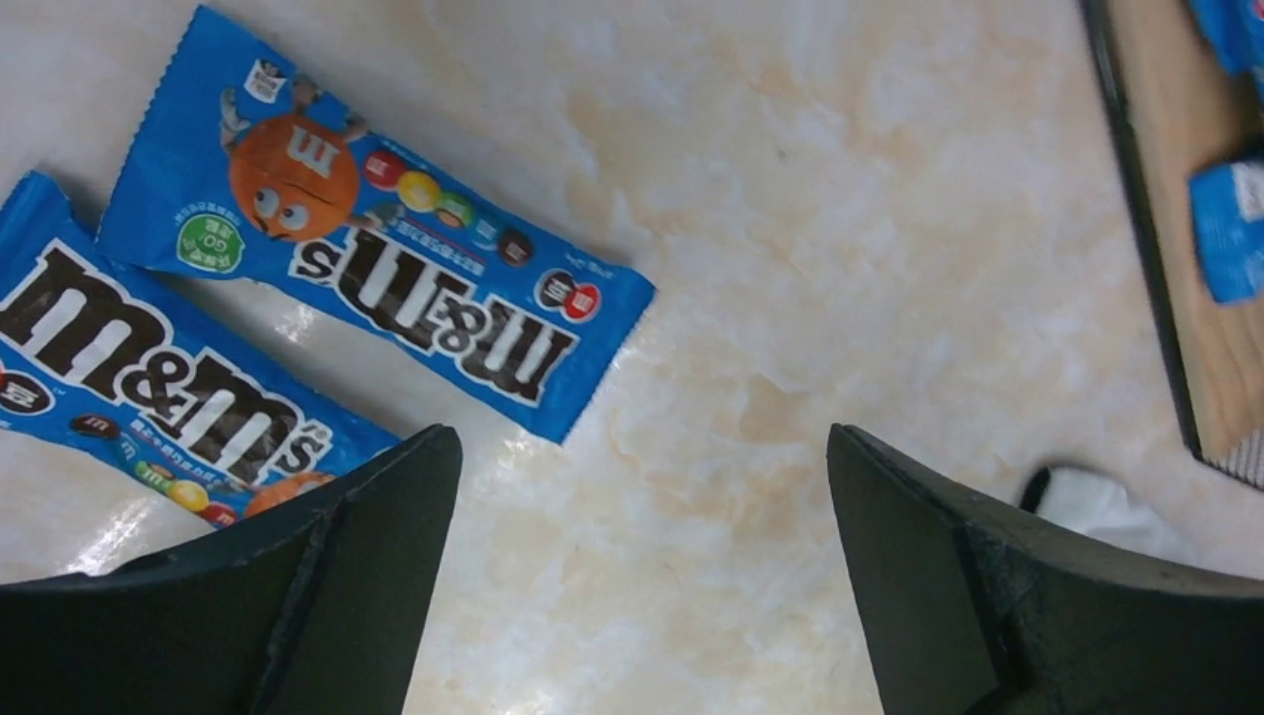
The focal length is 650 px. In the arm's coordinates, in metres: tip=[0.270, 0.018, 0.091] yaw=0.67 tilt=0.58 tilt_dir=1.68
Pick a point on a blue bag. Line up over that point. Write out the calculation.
Blue bag: pixel (270, 194)
Going straight down, the gripper lands at: (574, 343)
Error right in the picture: about -0.078 m
Error up in the picture: about 0.051 m
Picture right, in the arm's axes = (cos(yaw), sin(yaw)) = (cos(0.67), sin(0.67)) = (0.784, 0.621)
Picture up, in the arm's axes = (-sin(yaw), cos(yaw)) = (-0.621, 0.784)
Move = error right * picture right + error up * picture up = -0.078 * (0.784, 0.621) + 0.051 * (-0.621, 0.784) = (-0.093, -0.008) m
Target = tip + move = (0.270, 0.018) + (-0.093, -0.008) = (0.177, 0.010) m
Distance to move = sqrt((-0.093)^2 + (-0.008)^2) = 0.093 m
Lined up already (within 0.02 m)? 0.093 >= 0.02, so no
